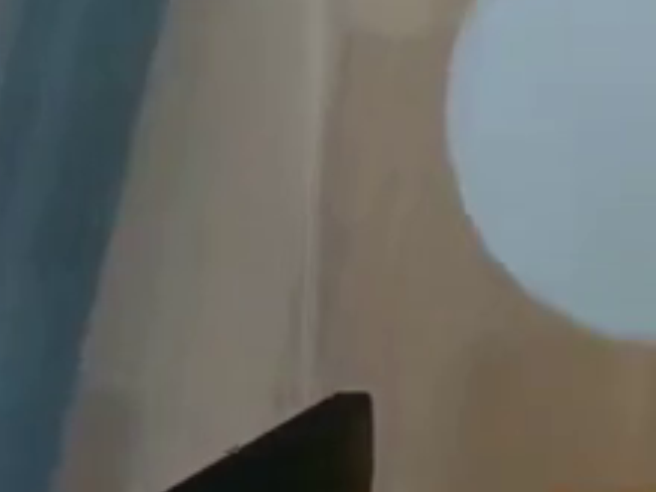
Q: The spot at (520, 323): less than 80 mm from camera?
A: No.
Q: The spot at (591, 404): less than 100 mm from camera?
A: No.
Q: The spot at (114, 19): less than 80 mm from camera?
A: No.
Q: The spot at (475, 28): less than 140 mm from camera?
A: Yes.
Q: The spot at (67, 424): less than 80 mm from camera?
A: No.
